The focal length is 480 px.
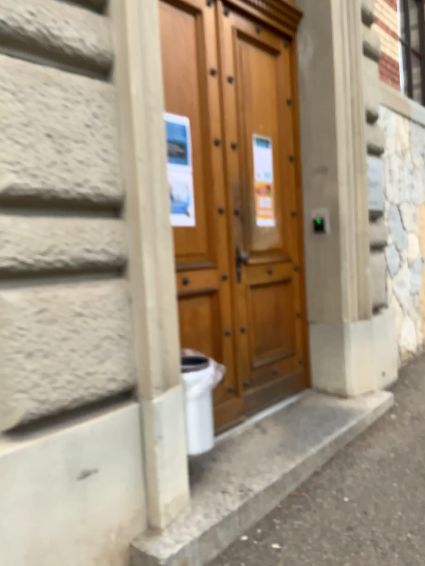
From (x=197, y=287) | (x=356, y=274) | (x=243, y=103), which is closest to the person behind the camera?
(x=197, y=287)

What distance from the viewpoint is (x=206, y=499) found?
2.16m

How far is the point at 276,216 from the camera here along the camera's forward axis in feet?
11.4

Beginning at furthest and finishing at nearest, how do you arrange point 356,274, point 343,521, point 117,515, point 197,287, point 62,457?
point 356,274 > point 197,287 > point 343,521 > point 117,515 > point 62,457

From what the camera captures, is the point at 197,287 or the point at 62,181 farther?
the point at 197,287

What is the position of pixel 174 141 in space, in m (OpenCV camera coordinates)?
(-0.20, -0.75, 2.67)

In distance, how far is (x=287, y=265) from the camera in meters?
3.55

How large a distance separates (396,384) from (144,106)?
312cm

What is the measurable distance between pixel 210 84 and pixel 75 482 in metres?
2.28

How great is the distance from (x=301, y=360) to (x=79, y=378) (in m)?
2.21

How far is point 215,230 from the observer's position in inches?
114

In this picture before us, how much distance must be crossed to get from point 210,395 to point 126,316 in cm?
111

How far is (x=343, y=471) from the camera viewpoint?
2670mm

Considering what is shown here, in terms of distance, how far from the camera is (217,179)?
2.91m

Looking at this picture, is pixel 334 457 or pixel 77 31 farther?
pixel 334 457

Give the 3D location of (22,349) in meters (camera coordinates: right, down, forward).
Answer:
(-0.63, 0.24, 1.59)

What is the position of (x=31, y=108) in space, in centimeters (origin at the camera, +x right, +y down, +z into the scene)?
(-61, -57, 161)

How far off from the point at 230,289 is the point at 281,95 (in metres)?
1.56

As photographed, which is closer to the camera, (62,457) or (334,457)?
(62,457)

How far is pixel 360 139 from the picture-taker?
11.6 ft

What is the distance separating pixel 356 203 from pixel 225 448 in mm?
1962

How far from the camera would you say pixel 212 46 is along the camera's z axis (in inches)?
114

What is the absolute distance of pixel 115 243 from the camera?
1867mm
